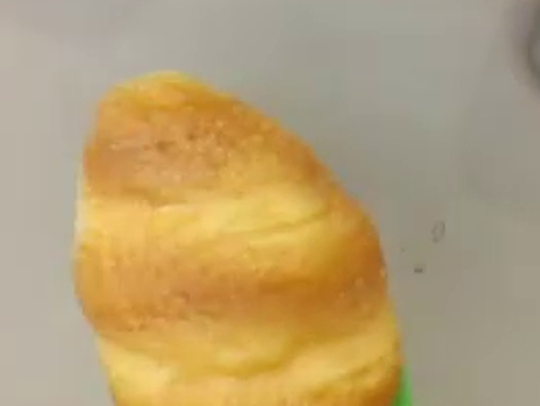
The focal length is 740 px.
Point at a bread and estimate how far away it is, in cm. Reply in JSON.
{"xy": [238, 326], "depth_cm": 9.7}
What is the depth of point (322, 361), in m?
0.101
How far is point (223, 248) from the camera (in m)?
0.097
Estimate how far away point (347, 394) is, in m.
0.101
